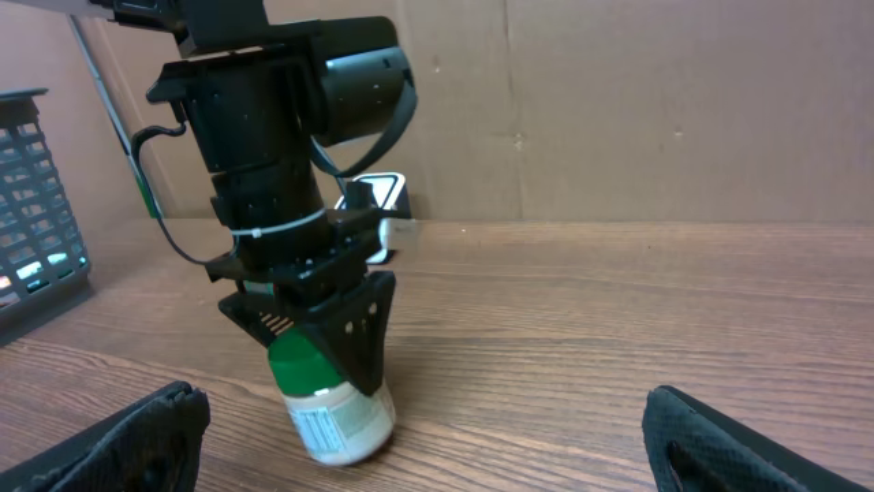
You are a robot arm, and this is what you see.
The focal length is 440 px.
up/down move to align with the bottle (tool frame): 14.3 centimeters down
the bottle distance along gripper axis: 13.4 centimeters
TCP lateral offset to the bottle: 5.6 centimeters to the left
